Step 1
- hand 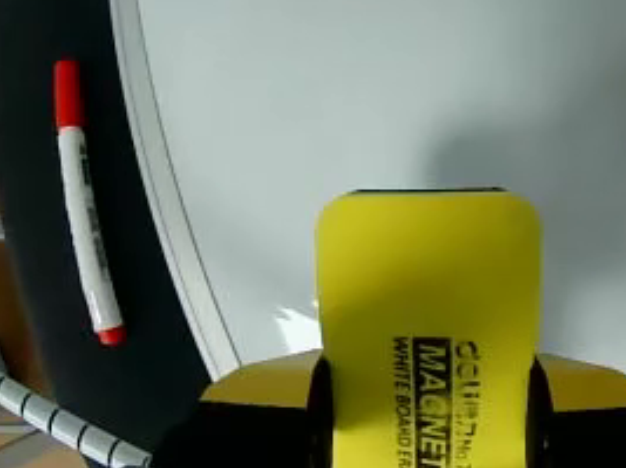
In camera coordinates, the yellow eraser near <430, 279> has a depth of 0.098 m.
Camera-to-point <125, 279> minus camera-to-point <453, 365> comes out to 0.136 m.
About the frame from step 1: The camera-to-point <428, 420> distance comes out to 0.102 m.
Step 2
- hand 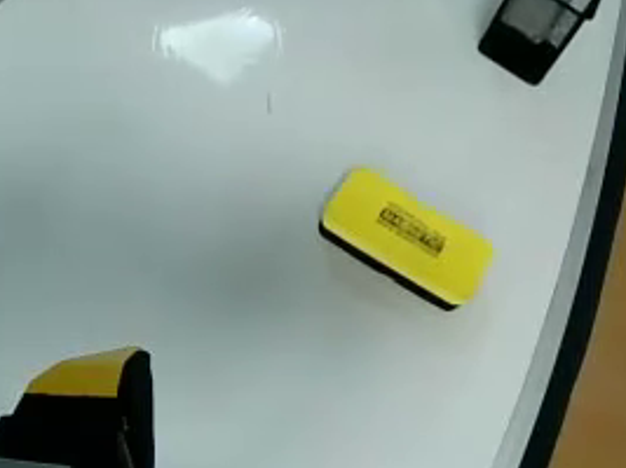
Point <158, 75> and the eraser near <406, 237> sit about 0.233 m from each other.
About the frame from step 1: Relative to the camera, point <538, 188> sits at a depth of 0.166 m.
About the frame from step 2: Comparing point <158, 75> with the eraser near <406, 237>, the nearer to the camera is the eraser near <406, 237>.
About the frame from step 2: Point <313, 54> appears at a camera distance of 0.400 m.
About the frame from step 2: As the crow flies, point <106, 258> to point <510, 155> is 0.318 m.
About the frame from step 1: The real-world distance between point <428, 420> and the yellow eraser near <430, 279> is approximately 0.033 m.
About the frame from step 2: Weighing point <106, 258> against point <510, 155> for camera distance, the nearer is point <106, 258>.
